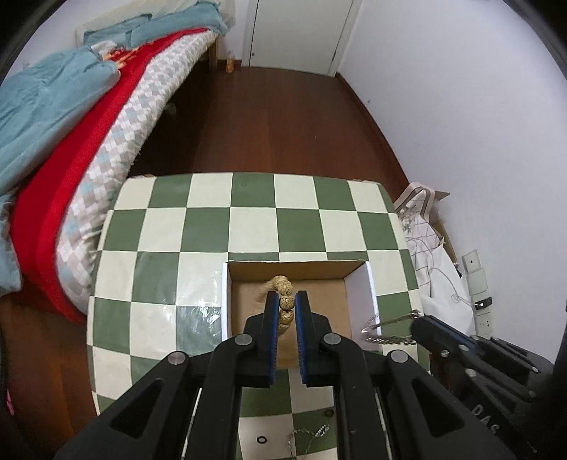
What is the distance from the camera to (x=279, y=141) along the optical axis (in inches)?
43.27

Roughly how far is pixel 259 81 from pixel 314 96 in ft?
1.565

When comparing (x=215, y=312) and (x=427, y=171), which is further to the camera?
(x=427, y=171)

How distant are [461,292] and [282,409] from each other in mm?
762

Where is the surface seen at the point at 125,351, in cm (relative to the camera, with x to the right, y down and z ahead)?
(-22.8, 15.8, 21.4)

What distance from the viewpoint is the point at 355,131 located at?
1.300 m

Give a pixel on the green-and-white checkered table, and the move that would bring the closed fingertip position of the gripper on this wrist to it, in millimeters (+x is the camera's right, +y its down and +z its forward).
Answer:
(198, 226), offset (-136, -56, 190)

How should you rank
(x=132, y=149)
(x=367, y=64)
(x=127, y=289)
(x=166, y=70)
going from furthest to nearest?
(x=367, y=64) > (x=166, y=70) > (x=132, y=149) > (x=127, y=289)

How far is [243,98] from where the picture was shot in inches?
49.62

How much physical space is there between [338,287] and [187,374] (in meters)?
0.280

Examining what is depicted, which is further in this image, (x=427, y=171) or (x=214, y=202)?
(x=427, y=171)

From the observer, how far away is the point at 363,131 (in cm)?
133.2

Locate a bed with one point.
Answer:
[71, 141]

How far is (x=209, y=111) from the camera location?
3.752 feet

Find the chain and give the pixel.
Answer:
(386, 329)

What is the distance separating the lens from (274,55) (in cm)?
149.0

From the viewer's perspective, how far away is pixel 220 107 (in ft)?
3.853

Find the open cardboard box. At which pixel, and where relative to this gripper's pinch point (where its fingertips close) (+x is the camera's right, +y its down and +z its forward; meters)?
(347,269), offset (0.084, 0.005, 0.154)

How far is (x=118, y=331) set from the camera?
224 mm

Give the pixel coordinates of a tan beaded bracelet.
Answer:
(285, 300)

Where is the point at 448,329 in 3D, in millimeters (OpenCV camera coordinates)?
(112, 62, 109)

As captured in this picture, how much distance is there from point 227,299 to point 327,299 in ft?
0.492
